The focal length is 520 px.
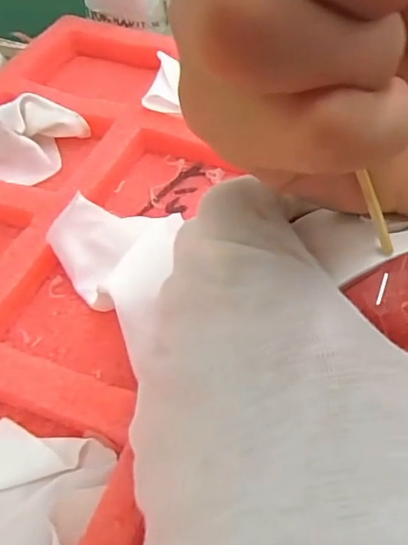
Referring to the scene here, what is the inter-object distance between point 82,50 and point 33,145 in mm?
98

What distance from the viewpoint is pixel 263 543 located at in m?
0.087

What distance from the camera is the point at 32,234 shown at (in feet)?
0.702

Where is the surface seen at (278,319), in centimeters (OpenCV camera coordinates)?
(1.5, 0.9, 10.2)

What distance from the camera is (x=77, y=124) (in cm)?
26.0

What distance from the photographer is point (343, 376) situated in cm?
9.5

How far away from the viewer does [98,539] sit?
0.472ft

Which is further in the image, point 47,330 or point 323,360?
point 47,330

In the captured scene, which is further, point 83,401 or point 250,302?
point 83,401

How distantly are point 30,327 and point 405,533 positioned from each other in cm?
15.4

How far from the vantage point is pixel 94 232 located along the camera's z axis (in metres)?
0.211

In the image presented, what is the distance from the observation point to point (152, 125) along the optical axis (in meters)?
0.256

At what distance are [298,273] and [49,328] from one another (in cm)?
12.3

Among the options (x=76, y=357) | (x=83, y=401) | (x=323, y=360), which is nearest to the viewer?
(x=323, y=360)

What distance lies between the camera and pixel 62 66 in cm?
30.6

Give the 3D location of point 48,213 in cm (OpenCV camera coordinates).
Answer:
(-6.3, -2.5, 21.9)

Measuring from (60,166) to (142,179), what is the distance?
0.133 feet

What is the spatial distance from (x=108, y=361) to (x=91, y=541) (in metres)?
0.063

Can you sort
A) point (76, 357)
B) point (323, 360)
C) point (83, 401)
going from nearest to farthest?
point (323, 360)
point (83, 401)
point (76, 357)

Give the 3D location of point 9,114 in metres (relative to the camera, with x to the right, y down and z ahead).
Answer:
(-0.090, -0.075, 0.250)

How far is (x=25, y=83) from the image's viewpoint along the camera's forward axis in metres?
0.279

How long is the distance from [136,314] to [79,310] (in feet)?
0.138
